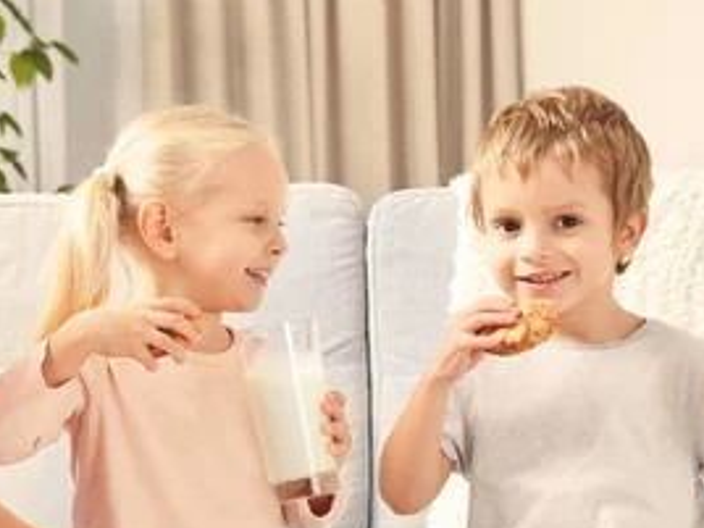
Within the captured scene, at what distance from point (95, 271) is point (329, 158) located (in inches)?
112

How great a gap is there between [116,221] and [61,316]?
12 centimetres

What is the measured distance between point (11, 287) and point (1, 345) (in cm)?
9

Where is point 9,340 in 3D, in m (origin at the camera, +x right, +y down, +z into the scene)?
(-0.50, 0.11, 2.77)

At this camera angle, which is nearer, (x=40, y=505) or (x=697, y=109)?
(x=40, y=505)

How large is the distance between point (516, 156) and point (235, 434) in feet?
1.38

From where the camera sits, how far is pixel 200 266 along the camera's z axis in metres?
2.05

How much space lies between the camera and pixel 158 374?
2.05 meters

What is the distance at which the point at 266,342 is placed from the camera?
1.74 m

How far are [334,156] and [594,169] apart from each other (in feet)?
9.47

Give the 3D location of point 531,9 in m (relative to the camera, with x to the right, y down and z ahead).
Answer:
(0.44, -0.63, 4.82)

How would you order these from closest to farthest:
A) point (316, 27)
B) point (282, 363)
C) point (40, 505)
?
1. point (282, 363)
2. point (40, 505)
3. point (316, 27)

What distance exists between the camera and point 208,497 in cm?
202

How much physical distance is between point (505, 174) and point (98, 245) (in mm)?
443

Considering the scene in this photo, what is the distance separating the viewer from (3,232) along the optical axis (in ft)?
9.17

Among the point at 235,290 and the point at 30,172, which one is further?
the point at 30,172

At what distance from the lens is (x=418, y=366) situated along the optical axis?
2.91 metres

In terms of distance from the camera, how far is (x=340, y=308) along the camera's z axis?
2.91 metres

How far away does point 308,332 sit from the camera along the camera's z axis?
1.74 m

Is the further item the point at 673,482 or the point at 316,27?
the point at 316,27

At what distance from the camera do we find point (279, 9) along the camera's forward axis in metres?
4.88

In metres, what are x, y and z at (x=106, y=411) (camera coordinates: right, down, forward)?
(-0.26, 0.16, 2.02)

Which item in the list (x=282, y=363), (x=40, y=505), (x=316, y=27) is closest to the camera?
(x=282, y=363)
